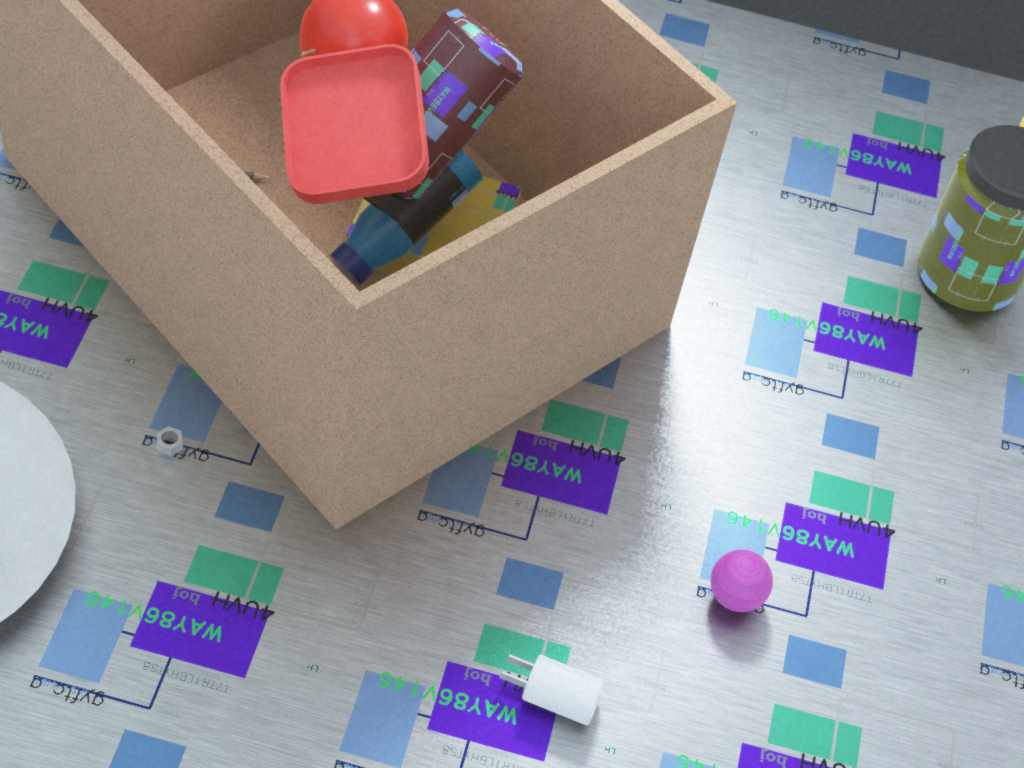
Q: Please compute the straight-line distance between the nut at (168, 435) and the point at (757, 677). I need it in centimetres. Roughly is fine. Digits only.
A: 41
Q: i need the depth for the ball at (741, 580)
I need it in centimetres. Roughly is fine. Digits only.
A: 118
Q: please estimate depth for the plug at (558, 688)
I need it in centimetres. Roughly is fine. Digits only.
A: 113
Q: Depth reading at the nut at (168, 435)? I need it in centimetres. Roughly is fine. Digits only.
A: 124
